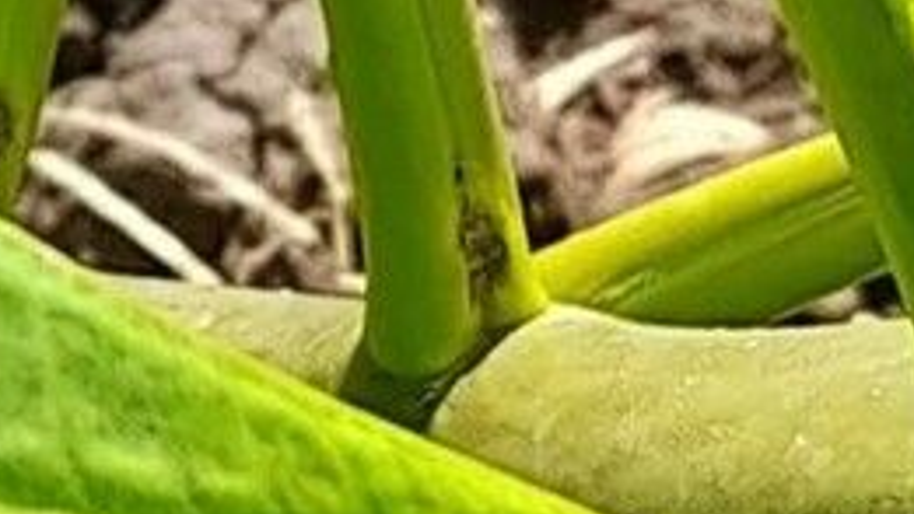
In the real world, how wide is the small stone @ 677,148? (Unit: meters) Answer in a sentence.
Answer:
The real width of the small stone @ 677,148 is roughly 0.010 meters.
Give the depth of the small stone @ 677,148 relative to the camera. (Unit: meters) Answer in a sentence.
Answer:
The small stone @ 677,148 is at a depth of 0.646 meters.
